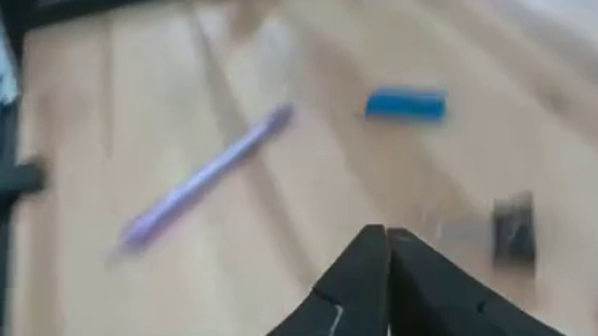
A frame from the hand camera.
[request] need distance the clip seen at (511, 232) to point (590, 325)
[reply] Straight line: 5.2 cm.
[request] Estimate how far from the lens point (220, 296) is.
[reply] Depth: 24.8 cm.
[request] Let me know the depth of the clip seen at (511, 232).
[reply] 24.3 cm.
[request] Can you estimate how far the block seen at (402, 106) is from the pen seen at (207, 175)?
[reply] Best guess: 12.9 cm.
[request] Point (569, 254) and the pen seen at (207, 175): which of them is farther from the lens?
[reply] My answer is the pen seen at (207, 175).
